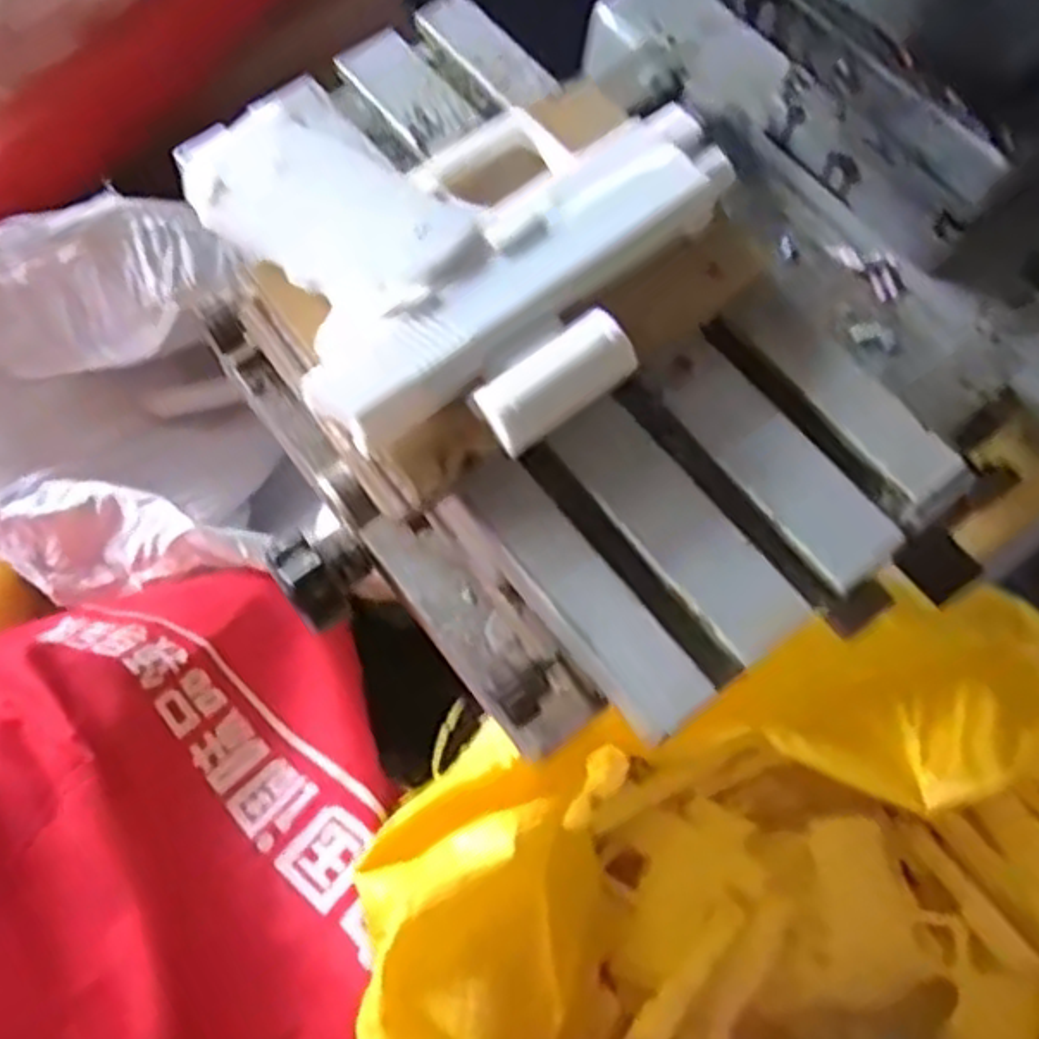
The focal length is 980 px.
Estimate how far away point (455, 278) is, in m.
0.278
